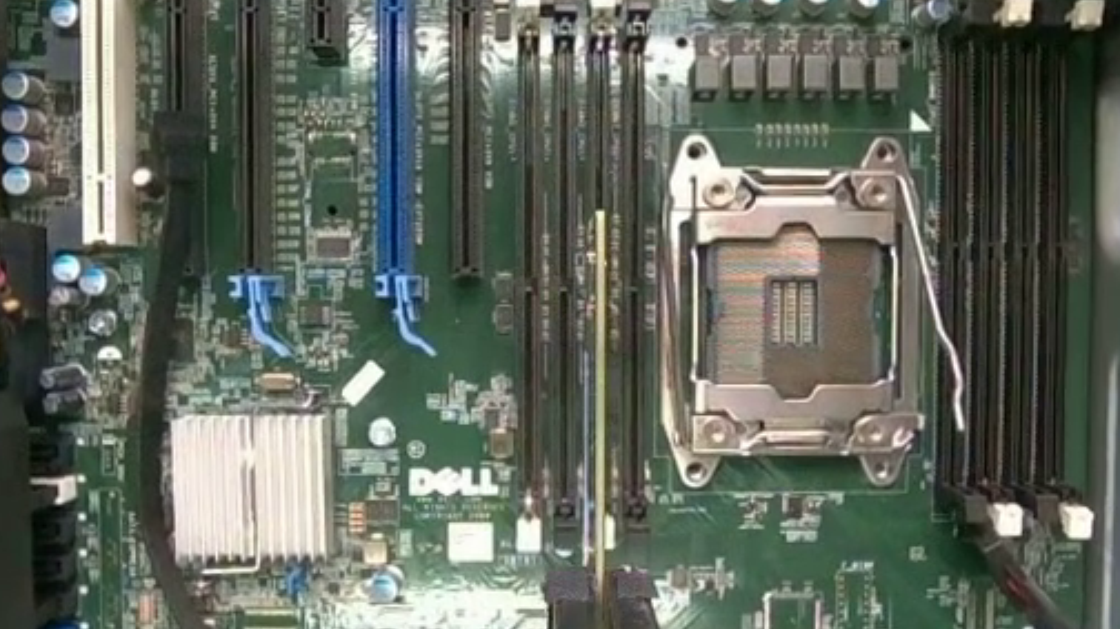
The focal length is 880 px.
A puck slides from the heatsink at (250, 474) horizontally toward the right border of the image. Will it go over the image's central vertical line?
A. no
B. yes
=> B. yes
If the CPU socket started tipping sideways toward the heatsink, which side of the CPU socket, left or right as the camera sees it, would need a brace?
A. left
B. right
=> A. left
